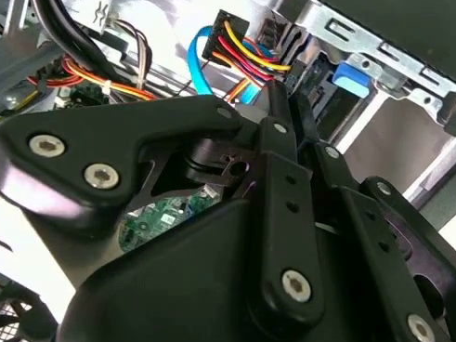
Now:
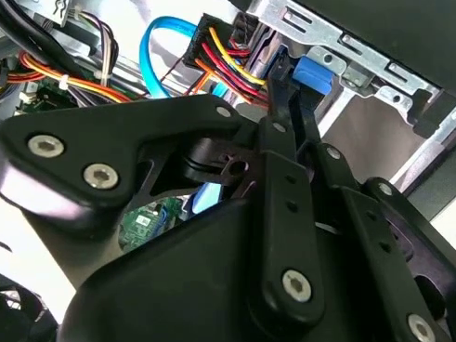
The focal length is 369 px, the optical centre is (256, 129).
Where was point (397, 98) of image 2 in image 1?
[428, 99]
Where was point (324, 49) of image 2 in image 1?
[362, 56]
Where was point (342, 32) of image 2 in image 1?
[382, 40]
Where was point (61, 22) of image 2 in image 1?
[100, 30]
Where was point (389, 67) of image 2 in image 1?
[423, 72]
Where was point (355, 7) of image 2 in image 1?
[395, 19]
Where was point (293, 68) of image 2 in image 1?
[332, 73]
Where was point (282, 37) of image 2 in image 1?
[321, 44]
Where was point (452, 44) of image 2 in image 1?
out of view
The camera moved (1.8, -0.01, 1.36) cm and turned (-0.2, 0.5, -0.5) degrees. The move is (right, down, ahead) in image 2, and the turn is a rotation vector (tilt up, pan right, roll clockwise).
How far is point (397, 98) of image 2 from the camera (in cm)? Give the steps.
Match in image 1: (428, 99)
Lens distortion: small
With the camera's turn undone = (428, 99) rotated by (0.2, -0.5, 0.5) degrees = (424, 99)
Parallax in x = 424 - 397 = 27 px
Pixels from centre = 424 - 256 = 168 px
Depth = (focal length * move right - pixels from centre * move ahead) / parallax = (369 * 1.8 - 168 * 1.36) / 27 = (664.2 - 228.48) / 27 = 435.72 / 27 = 16.1 cm
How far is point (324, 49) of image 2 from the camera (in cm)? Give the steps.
Match in image 1: (362, 56)
Lens distortion: small
With the camera's turn undone = (362, 56) rotated by (0.2, -0.5, 0.5) degrees = (359, 56)
Parallax in x = 359 - 324 = 35 px
Pixels from centre = 359 - 256 = 103 px
Depth = (focal length * move right - pixels from centre * move ahead) / parallax = (369 * 1.8 - 103 * 1.36) / 35 = (664.2 - 140.08) / 35 = 524.12 / 35 = 15.0 cm
